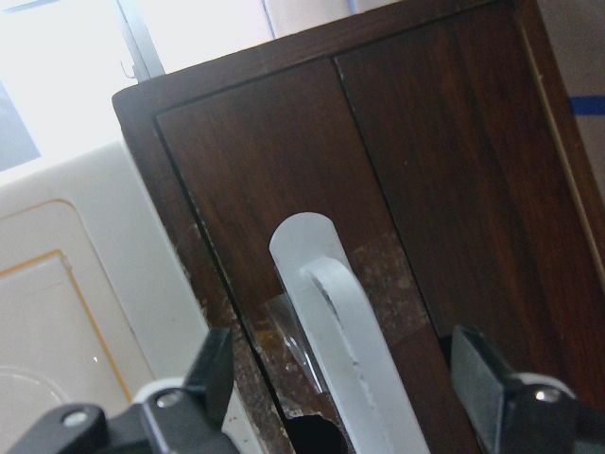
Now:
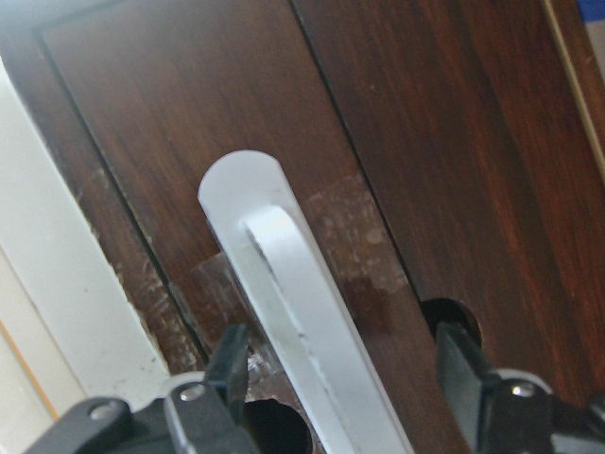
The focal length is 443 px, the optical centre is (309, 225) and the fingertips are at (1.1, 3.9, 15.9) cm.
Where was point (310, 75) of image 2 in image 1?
[358, 153]
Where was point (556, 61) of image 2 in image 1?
[551, 145]
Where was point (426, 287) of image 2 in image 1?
[443, 325]
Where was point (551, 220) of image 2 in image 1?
[545, 274]
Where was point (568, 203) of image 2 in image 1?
[559, 260]
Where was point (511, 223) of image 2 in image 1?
[513, 275]
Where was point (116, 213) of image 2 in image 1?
[205, 259]
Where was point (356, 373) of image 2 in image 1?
[395, 394]
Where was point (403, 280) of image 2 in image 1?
[425, 319]
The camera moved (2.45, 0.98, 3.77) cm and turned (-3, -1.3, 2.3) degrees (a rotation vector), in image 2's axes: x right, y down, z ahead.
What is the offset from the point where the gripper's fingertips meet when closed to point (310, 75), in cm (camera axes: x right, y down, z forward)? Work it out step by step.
Same point in image 1: (358, 153)
Lens distortion: small
Without the rotation = (358, 153) rotated by (3, 1.3, -2.3) degrees = (365, 127)
Parallax in x = 365 − 310 = 55 px
Pixels from centre = 365 − 309 = 56 px
Depth = (focal length × move right − pixels from centre × move ahead) / parallax = (443 × 2.45 − 56 × 3.77) / 55 = (1085.35 − 211.12) / 55 = 874.23 / 55 = 15.9 cm
Right of the camera = (x − centre x) × depth / focal length = (310 − 309) × 15.9 / 443 = 0.0 cm
Down from the camera = (y − centre y) × depth / focal length = (75 − 225) × 15.9 / 443 = -5.4 cm
Offset = (right, down, depth) − fingertips = (0.0, -5.4, 15.9) − (1.1, 3.9, 15.9) = (-1.1, -9.3, 0.0) cm
Between the fingers? no
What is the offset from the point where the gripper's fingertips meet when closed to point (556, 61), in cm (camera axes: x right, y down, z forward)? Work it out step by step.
Same point in image 1: (551, 145)
Lens distortion: small
Without the rotation = (551, 145) rotated by (3, 1.3, -2.3) degrees = (563, 109)
Parallax in y = 109 − 61 = 48 px
Pixels from centre = 109 − 225 = -116 px
Depth = (focal length × move down − pixels from centre × move ahead) / parallax = (443 × 0.98 − (-116) × 3.77) / 48 = (434.14 − (-437.32)) / 48 = 871.46 / 48 = 18.2 cm
Right of the camera = (x − centre x) × depth / focal length = (556 − 309) × 18.2 / 443 = 10.1 cm
Down from the camera = (y − centre y) × depth / focal length = (61 − 225) × 18.2 / 443 = -6.7 cm
Offset = (right, down, depth) − fingertips = (10.1, -6.7, 18.2) − (1.1, 3.9, 15.9) = (9.0, -10.6, 2.3) cm
Between the fingers? no
